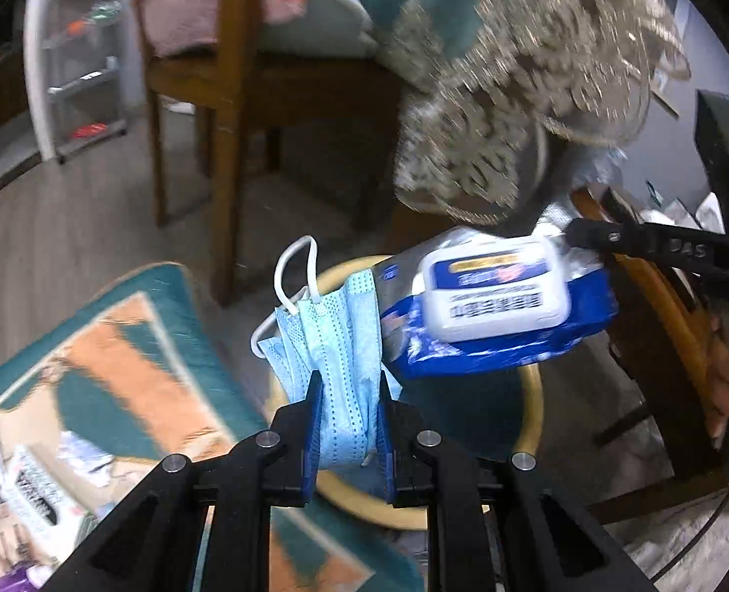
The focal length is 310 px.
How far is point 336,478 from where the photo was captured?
0.592 ft

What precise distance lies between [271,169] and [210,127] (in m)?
0.246

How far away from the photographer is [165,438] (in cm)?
18.5

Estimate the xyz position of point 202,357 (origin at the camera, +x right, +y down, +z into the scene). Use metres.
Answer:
(-0.140, 0.053, 0.235)

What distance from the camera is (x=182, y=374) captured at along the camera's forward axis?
219 mm

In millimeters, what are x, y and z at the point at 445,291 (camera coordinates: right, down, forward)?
(51, -3, 190)

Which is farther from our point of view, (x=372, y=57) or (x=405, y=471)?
(x=372, y=57)

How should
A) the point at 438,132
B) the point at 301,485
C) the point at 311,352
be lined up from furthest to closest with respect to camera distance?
the point at 438,132, the point at 311,352, the point at 301,485

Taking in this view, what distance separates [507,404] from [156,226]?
79.1cm

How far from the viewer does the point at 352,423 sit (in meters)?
0.110

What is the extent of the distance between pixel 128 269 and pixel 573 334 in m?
0.742

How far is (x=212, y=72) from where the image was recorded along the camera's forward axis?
0.252 metres

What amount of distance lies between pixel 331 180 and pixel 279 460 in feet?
2.960

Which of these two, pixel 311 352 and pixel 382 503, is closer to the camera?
pixel 311 352

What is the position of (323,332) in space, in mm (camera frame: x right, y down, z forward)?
(-17, 15, 129)

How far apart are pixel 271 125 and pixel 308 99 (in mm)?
60

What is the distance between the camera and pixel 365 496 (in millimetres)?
176

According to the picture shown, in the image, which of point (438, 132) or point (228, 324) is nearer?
point (438, 132)

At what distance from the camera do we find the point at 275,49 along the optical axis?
0.273m

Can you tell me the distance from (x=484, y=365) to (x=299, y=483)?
0.145 m

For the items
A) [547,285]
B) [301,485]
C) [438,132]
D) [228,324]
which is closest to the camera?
[301,485]

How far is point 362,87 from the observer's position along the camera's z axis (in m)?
0.372

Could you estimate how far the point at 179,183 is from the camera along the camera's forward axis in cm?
72.7
